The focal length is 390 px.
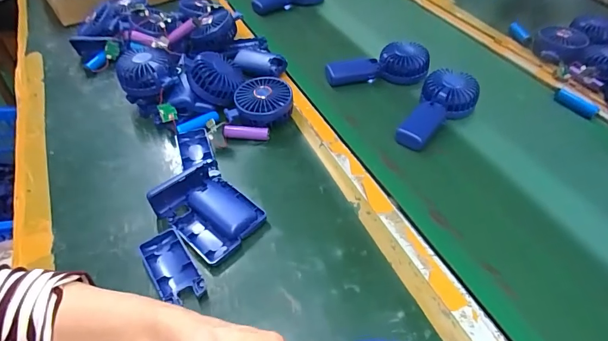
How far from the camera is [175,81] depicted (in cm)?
60.5

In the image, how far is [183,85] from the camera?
60.8 centimetres

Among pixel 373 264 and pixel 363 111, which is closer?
pixel 373 264

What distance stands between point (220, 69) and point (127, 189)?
0.746 ft

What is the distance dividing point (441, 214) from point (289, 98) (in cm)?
27.2

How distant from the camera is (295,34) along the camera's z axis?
956 mm

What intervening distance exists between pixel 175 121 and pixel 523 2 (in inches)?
39.60

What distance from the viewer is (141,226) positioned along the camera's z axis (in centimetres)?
47.3

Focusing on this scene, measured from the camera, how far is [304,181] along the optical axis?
520 mm

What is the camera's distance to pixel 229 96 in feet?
2.017

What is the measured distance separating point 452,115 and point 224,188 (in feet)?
1.217

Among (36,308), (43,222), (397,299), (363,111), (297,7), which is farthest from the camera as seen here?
(297,7)

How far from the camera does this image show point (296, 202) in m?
0.498

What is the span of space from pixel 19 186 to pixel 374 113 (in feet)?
1.725

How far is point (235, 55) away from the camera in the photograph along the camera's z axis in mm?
720

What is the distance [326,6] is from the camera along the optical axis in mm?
931

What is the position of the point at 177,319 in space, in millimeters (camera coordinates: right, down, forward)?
(-96, 113, 294)

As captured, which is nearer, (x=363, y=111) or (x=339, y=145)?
(x=339, y=145)

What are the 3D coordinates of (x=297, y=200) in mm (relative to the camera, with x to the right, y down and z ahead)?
(-9, 39, 500)

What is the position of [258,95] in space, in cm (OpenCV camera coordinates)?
(-6.8, -11.2, 58.4)

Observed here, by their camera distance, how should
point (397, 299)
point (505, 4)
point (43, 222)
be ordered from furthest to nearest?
point (505, 4) → point (43, 222) → point (397, 299)

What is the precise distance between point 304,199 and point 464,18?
65.7 centimetres

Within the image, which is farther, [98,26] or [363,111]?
[98,26]
